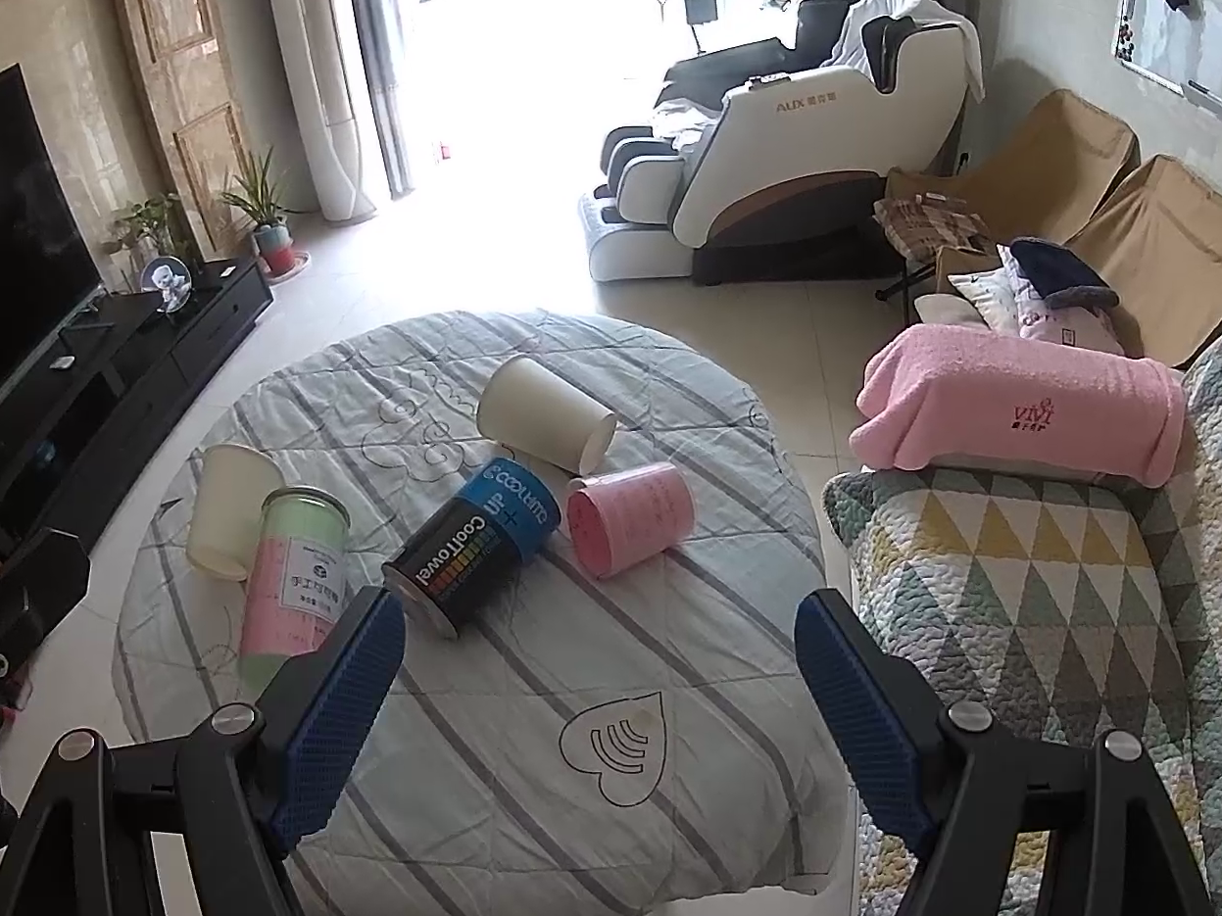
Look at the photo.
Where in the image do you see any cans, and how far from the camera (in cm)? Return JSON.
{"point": [471, 544], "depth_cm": 35.2}

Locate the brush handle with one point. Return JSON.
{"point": null}

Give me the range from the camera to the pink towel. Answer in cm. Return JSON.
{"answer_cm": 76.1}

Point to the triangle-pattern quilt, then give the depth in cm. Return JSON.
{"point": [1099, 602], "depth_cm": 66.5}

